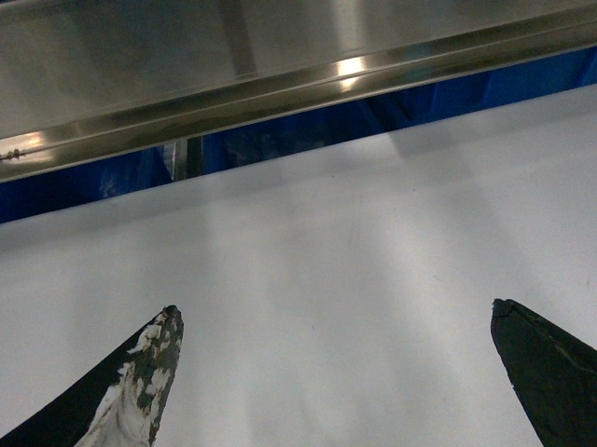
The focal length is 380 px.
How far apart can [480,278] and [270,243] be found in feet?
0.520

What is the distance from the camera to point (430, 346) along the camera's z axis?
0.249 metres

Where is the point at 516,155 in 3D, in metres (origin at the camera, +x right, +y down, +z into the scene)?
(0.181, -0.067, 0.325)

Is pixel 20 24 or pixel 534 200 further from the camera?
pixel 534 200

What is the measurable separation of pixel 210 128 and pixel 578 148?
308 millimetres

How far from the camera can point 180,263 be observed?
0.979 feet

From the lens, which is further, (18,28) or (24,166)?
(24,166)

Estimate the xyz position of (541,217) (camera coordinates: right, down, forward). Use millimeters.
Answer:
(183, -12, 293)

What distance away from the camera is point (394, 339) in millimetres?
254

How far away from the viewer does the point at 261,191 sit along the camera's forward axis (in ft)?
1.074

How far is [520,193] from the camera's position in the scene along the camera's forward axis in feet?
1.001

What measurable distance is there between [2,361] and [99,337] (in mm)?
70

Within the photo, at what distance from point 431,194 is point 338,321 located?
0.437ft

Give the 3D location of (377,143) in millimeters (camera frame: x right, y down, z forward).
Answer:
(64, -81, 343)

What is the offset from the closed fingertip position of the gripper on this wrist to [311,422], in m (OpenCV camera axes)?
(-0.006, 0.095, 0.132)

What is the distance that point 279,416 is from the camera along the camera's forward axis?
0.772ft

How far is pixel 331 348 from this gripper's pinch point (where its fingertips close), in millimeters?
164

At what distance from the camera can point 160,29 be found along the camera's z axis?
202mm

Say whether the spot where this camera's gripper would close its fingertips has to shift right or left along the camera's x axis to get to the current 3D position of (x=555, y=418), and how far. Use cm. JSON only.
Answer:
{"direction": "right", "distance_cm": 4.4}

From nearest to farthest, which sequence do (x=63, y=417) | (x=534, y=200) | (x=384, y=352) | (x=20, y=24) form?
(x=63, y=417) < (x=20, y=24) < (x=384, y=352) < (x=534, y=200)

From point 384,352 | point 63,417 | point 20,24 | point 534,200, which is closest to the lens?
point 63,417

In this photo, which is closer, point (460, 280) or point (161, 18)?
point (161, 18)

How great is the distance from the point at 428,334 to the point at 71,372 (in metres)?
0.249

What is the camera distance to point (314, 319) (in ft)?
0.871

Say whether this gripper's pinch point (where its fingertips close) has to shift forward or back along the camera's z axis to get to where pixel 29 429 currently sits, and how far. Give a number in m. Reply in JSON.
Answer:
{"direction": "back", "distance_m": 0.039}

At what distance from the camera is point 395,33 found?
23.9cm

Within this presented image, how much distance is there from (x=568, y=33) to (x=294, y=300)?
10.71 inches
